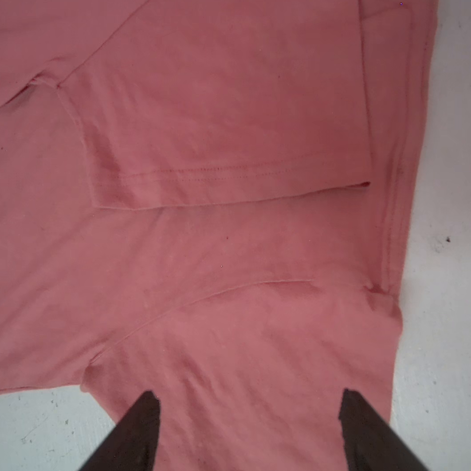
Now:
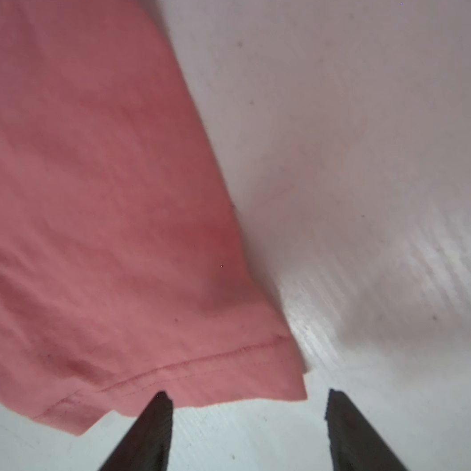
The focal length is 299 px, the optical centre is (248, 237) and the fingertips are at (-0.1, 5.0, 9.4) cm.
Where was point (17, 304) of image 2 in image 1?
[196, 414]
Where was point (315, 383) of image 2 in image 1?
out of view
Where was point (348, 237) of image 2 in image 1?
out of view
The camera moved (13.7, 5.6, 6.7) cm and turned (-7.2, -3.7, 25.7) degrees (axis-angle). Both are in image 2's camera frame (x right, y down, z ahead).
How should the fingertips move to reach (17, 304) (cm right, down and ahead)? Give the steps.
In image 1: (196, 414)
Lens distortion: small
Corrected for the turn = (196, 414) rotated by (7.2, 3.7, -25.7) degrees = (286, 368)
Shift in x = 286 - 17 = 269 px
Pixels from centre = 286 - 248 = 38 px
Depth = (focal length · move right - pixels from centre · move ahead) / shift = (299 · 13.7 - 38 · 6.7) / 269 = (4096.3 - 254.6) / 269 = 3841.7 / 269 = 14.3 cm
Right of the camera ≈ -11.0 cm
Down from the camera ≈ 3.0 cm
Offset = (right, down, depth) - fingertips = (-11.0, 3.0, 14.3) - (-0.1, 5.0, 9.4) = (-10.9, -2.0, 4.9) cm
Between the fingers? no
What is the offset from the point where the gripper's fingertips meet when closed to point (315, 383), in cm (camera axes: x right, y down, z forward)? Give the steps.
In image 1: out of view, so can't triangulate
Depth ≈ 12.0 cm
Right of the camera ≈ 2.7 cm
Down from the camera ≈ 5.5 cm
Offset = (right, down, depth) - fingertips = (2.7, 5.5, 12.0) - (-0.1, 5.0, 9.4) = (2.8, 0.5, 2.6) cm
Between the fingers? no
